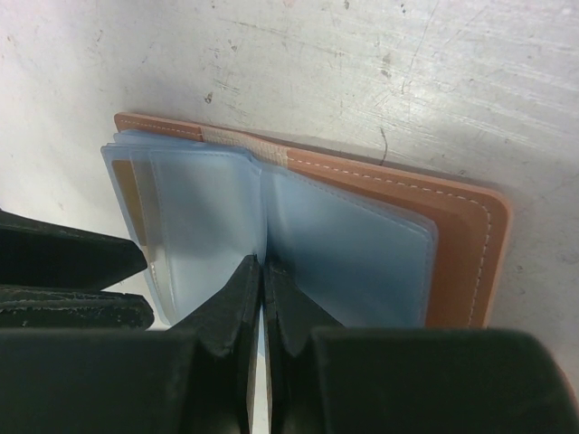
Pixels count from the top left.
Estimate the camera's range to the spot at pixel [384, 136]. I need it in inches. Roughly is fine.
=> 4 in.
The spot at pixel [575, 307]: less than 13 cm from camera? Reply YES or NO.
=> YES.
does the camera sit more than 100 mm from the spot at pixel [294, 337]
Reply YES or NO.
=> NO.
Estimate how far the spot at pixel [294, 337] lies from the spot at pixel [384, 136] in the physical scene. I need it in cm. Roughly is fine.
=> 5 cm.
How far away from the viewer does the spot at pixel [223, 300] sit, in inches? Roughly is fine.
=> 4 in.
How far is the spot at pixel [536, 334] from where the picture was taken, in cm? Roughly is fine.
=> 10 cm.
